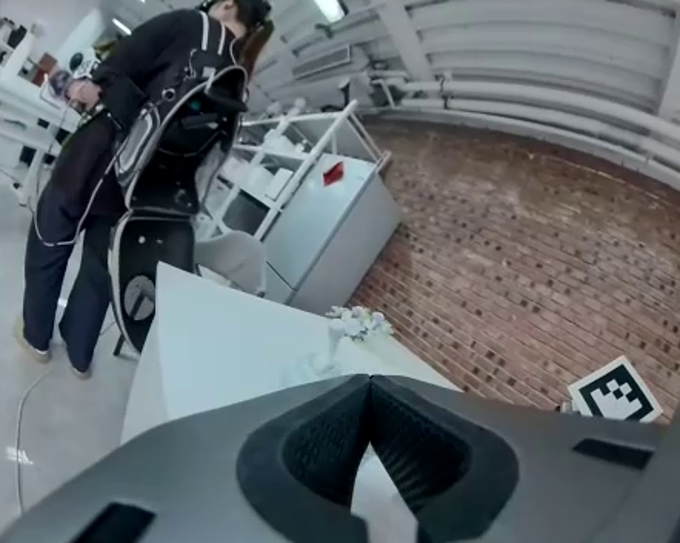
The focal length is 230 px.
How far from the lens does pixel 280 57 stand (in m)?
2.656

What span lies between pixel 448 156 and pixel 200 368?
213.1 cm

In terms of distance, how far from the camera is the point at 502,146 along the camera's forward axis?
57.39 inches

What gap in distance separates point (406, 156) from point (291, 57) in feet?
8.079

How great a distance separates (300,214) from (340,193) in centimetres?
31.6

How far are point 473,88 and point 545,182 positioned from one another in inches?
34.57

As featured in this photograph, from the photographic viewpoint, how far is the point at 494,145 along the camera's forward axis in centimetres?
150.4

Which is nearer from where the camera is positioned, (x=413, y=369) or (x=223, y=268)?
(x=413, y=369)

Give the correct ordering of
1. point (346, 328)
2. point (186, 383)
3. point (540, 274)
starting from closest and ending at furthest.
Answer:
point (186, 383), point (346, 328), point (540, 274)

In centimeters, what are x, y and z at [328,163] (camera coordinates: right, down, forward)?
(-9.0, -74.1, 151.7)

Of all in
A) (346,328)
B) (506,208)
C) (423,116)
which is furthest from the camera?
(423,116)

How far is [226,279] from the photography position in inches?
50.84

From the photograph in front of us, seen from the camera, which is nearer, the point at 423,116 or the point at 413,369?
the point at 413,369

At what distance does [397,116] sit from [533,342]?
2538mm

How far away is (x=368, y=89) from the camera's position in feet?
6.809

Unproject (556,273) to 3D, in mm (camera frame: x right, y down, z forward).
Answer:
(1264, 22, 1040)

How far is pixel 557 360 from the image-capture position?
91.3cm

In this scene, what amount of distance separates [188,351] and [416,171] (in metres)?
2.042

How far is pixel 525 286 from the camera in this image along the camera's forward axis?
1.133 metres

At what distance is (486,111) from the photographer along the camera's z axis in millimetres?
1366

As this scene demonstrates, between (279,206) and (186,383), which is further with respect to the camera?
(279,206)

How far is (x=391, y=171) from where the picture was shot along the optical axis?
2.023 m

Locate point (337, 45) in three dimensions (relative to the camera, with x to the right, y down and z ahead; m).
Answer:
(-0.099, -2.618, 2.044)
